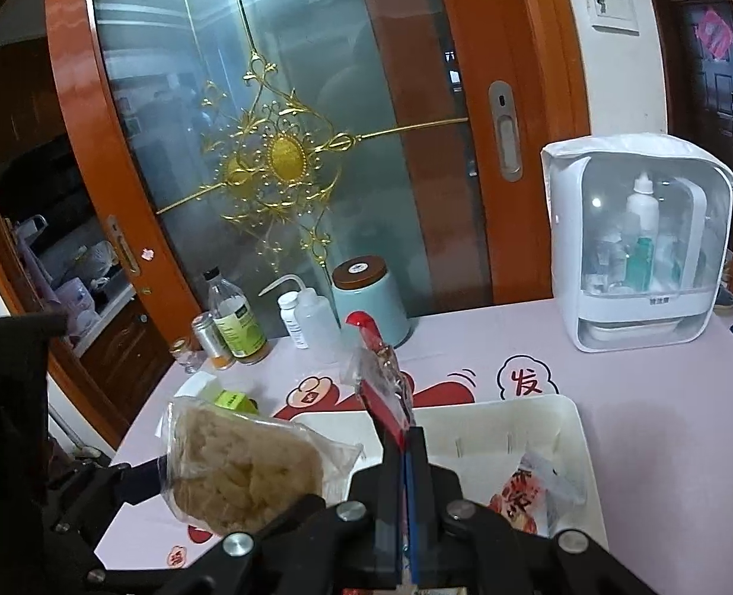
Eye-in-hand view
Depth check: which is nearer the camera, the spot at <604, 186> or the spot at <128, 417>? Return JSON. Answer: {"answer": "spot at <604, 186>"}
Compute the depth of the spot at <127, 554> in camera coordinates. (Unit: mm) Return JSON. Answer: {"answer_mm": 349}
In this picture, how far from the camera is the spot at <97, 385>? (Unit: mm) Return JSON. Answer: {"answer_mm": 1112}
Which object, the spot at <206, 167> or the spot at <282, 61>, has more distance to the camera? Return JSON. Answer: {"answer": "spot at <206, 167>"}
Give me the depth of the spot at <230, 402>. (Unit: mm) Return JSON. Answer: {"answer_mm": 486}
Distance of the spot at <206, 167> relative to the spot at <282, 61>? (Unit: mm) Return JSON. Answer: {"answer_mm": 234}
